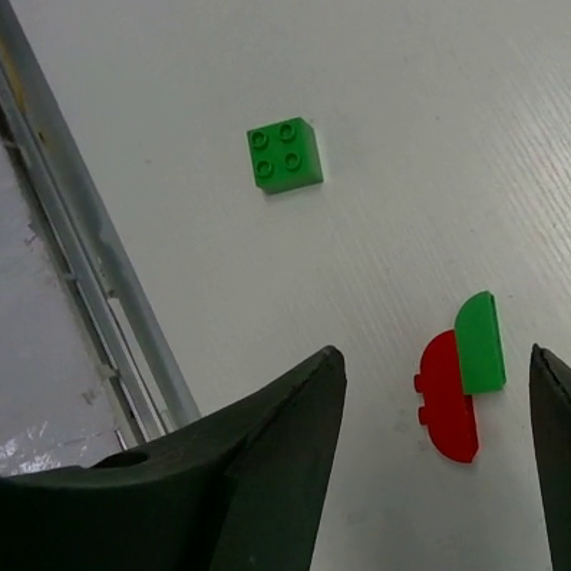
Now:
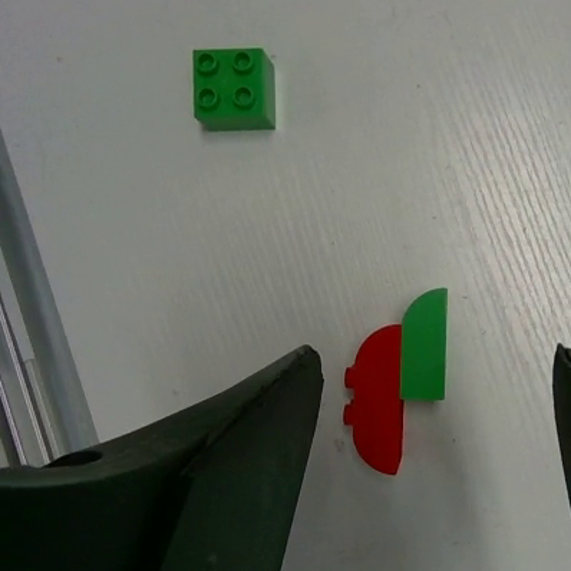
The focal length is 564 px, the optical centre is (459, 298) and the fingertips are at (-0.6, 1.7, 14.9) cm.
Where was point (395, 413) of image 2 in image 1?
[462, 408]
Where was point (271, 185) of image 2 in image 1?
[328, 229]
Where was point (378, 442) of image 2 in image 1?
[452, 437]
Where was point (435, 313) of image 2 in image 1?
[482, 314]
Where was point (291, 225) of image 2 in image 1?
[350, 260]
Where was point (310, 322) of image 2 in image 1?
[379, 341]
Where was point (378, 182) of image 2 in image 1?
[417, 209]
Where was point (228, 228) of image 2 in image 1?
[299, 273]
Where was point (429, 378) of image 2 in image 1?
[487, 372]
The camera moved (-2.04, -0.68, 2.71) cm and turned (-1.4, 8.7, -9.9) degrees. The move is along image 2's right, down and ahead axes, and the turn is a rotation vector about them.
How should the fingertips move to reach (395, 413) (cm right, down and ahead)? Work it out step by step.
Same point in image 1: (462, 408)
Lens distortion: small
With the camera's turn undone = (462, 408) rotated by (1.4, -8.7, 9.9) degrees = (358, 387)
Parallax in x = 358 - 395 = -37 px
Pixels from centre = 358 - 459 = -101 px
Depth = (focal length × move right - pixels from centre × move ahead) / parallax = (564 × (-2.04) - (-101) × 2.71) / (-37) = (-1150.56 - (-273.71)) / (-37) = -876.85 / (-37) = 23.7 cm
Right of the camera = (x - centre x) × depth / focal length = (395 - 459) × 23.7 / 564 = -2.7 cm
Down from the camera = (y - centre y) × depth / focal length = (413 - 298) × 23.7 / 564 = 4.8 cm
From the fingertips = (right, down, depth) - fingertips = (-2.7, 4.8, 23.7) - (-0.6, 1.7, 14.9) = (-2.1, 3.1, 8.8) cm
Between the fingers? no
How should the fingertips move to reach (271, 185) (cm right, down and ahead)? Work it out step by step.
Same point in image 1: (328, 229)
Lens distortion: small
With the camera's turn undone = (328, 229) rotated by (1.4, -8.7, 9.9) degrees = (250, 181)
Parallax in x = 250 - 271 = -21 px
Pixels from centre = 250 - 459 = -209 px
Depth = (focal length × move right - pixels from centre × move ahead) / parallax = (564 × (-2.04) - (-209) × 2.71) / (-21) = (-1150.56 - (-566.39)) / (-21) = -584.17 / (-21) = 27.8 cm
Right of the camera = (x - centre x) × depth / focal length = (271 - 459) × 27.8 / 564 = -9.3 cm
Down from the camera = (y - centre y) × depth / focal length = (185 - 298) × 27.8 / 564 = -5.6 cm
From the fingertips = (right, down, depth) - fingertips = (-9.3, -5.6, 27.8) - (-0.6, 1.7, 14.9) = (-8.7, -7.3, 12.9) cm
Between the fingers? no
